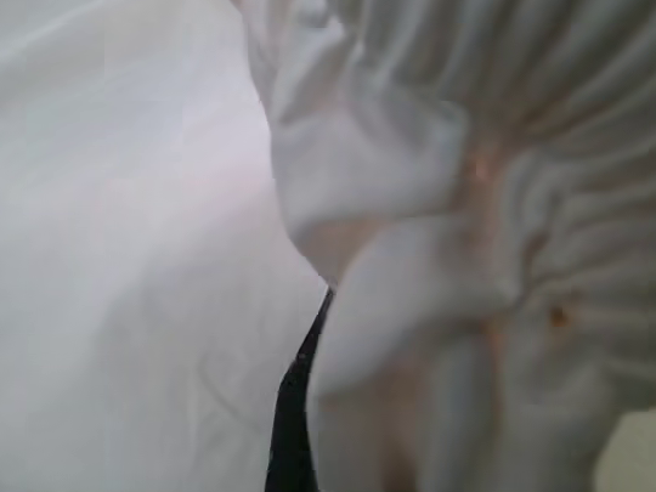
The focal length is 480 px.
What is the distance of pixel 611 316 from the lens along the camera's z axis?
0.233 feet

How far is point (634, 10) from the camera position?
0.166ft

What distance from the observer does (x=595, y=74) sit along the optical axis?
67mm

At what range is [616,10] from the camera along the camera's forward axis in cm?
4.9

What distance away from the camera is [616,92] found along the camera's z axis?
0.259ft

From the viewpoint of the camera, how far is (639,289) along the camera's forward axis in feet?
0.240

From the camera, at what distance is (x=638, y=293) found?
73 millimetres

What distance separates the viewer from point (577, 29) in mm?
49

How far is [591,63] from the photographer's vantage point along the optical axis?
58 mm
